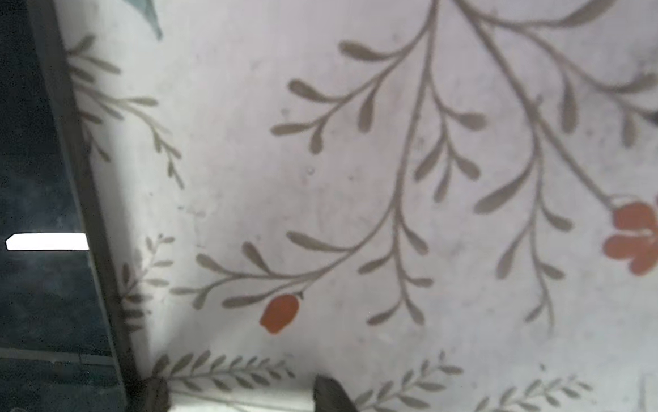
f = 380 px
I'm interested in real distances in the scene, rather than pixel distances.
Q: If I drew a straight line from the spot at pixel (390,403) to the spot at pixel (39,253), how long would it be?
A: The vector from the spot at pixel (390,403) to the spot at pixel (39,253) has a length of 3.6in.
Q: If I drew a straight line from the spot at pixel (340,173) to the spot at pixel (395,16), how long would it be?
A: The vector from the spot at pixel (340,173) to the spot at pixel (395,16) has a length of 1.1in.
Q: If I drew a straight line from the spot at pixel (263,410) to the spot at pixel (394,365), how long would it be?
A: The vector from the spot at pixel (263,410) to the spot at pixel (394,365) has a length of 1.4in.
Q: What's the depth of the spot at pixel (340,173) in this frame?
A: The camera is separated from the spot at pixel (340,173) by 3.2in.
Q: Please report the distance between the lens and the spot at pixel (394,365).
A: The spot at pixel (394,365) appears at a camera distance of 4.0in.
